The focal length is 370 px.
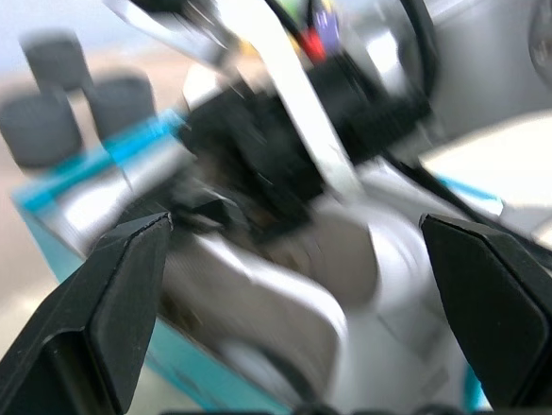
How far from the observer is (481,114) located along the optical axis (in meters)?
0.136

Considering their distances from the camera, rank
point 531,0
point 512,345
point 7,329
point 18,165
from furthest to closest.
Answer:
point 18,165 > point 7,329 > point 531,0 > point 512,345

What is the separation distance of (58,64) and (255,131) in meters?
0.395

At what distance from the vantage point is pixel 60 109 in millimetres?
322

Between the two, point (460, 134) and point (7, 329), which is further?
point (7, 329)

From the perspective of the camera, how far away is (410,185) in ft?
0.607

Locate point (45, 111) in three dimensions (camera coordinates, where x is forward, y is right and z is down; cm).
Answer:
(31.3, -20.1, -8.4)

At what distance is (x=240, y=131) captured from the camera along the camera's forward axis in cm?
13.1

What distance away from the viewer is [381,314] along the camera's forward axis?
0.588 feet

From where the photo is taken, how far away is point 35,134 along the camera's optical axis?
31.2 cm

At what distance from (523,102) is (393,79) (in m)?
0.046

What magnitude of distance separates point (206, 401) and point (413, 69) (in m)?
0.172

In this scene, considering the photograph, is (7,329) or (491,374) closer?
(491,374)

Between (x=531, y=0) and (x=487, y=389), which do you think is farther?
(x=531, y=0)

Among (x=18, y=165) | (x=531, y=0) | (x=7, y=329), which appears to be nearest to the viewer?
(x=531, y=0)

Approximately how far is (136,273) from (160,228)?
0.021m

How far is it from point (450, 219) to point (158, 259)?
3.01 inches

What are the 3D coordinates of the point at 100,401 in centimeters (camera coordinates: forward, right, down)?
(6.5, -3.2, 3.5)

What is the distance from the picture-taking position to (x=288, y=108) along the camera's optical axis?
0.120 m

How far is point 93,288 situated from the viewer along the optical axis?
0.212 ft

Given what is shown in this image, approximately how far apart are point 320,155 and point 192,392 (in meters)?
0.136

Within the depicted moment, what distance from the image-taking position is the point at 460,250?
8.7 cm

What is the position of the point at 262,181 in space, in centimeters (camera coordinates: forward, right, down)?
(13.7, -0.5, -0.9)
